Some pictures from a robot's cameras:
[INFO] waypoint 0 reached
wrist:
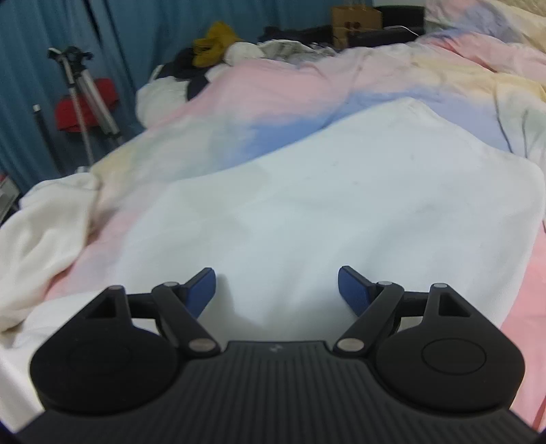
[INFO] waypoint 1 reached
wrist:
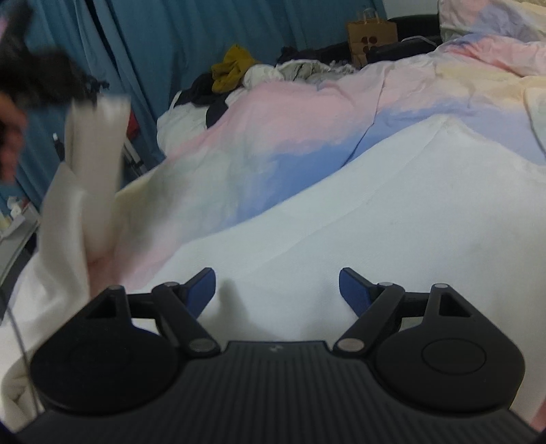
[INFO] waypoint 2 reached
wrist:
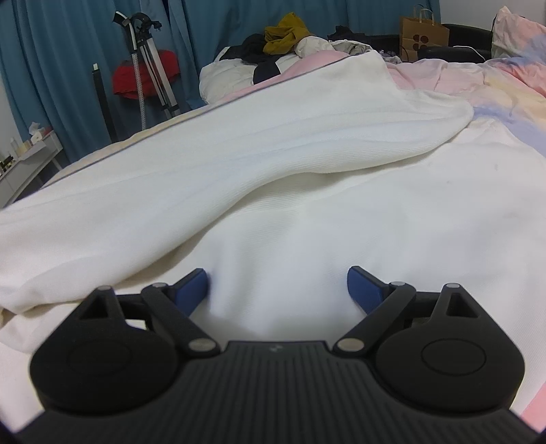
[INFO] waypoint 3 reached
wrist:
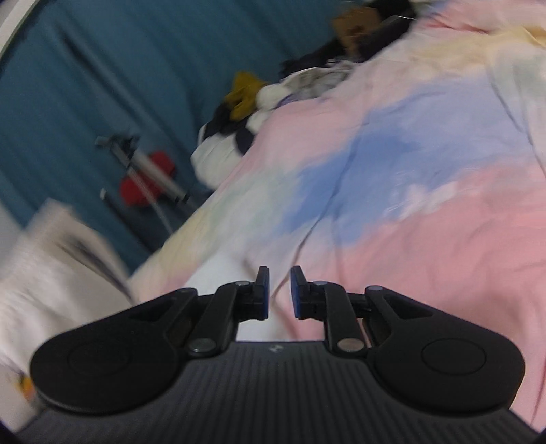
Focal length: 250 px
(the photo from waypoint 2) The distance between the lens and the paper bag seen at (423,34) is 101.7 centimeters.
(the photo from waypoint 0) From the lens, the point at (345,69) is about 42.4 centimeters away.
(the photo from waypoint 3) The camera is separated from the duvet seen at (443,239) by 21.2 centimeters.
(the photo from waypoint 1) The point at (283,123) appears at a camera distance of 36.6 centimeters.
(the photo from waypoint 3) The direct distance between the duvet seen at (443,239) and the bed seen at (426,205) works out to 5.0 centimeters.
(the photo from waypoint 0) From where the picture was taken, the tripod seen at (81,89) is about 89.1 centimeters away.
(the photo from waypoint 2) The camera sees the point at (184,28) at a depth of 109.6 centimeters.
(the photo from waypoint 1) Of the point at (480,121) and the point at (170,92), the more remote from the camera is the point at (170,92).
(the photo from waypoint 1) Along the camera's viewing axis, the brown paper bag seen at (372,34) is 112.0 centimeters out.
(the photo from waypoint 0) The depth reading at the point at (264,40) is 106.5 centimeters.
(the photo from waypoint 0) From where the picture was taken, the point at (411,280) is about 15.3 centimeters away.
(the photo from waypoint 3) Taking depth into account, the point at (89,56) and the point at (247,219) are 168.7 centimeters apart.
